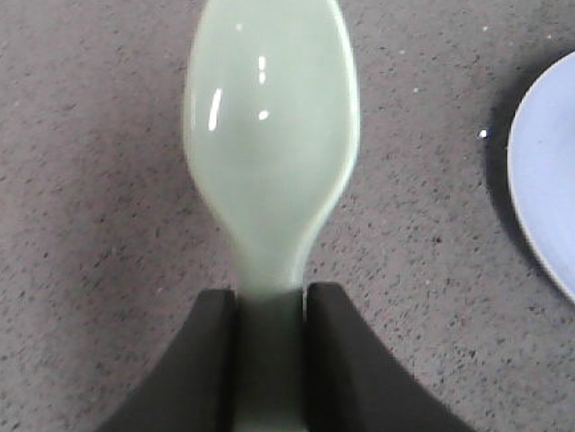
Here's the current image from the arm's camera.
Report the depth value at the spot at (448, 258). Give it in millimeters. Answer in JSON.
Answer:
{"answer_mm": 415}
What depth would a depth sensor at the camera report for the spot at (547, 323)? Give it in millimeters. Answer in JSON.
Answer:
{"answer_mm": 403}
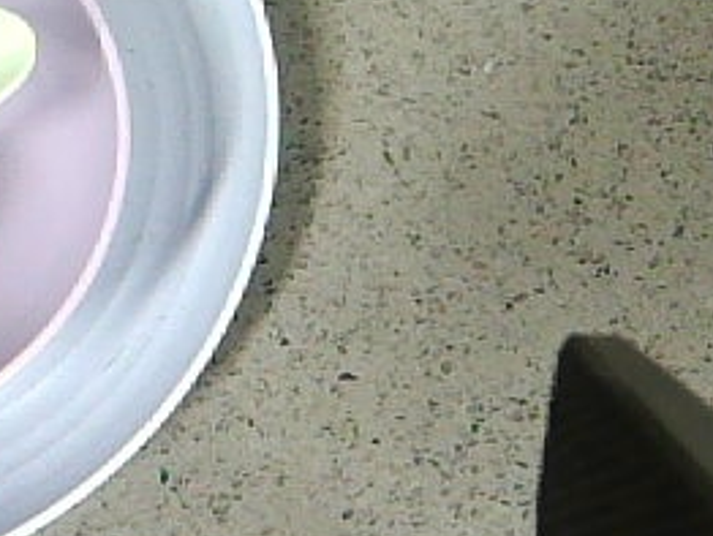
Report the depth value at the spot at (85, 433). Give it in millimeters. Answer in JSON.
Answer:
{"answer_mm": 322}
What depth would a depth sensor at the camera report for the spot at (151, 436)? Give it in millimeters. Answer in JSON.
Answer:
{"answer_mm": 340}
